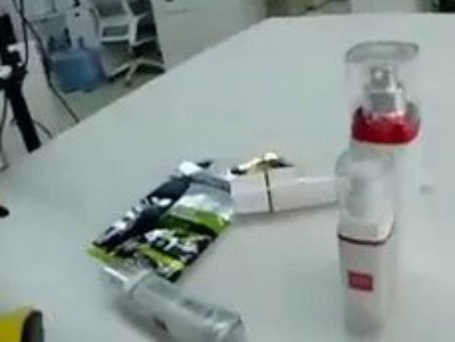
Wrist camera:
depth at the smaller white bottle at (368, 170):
20.2 centimeters
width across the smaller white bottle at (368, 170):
2.9 centimeters
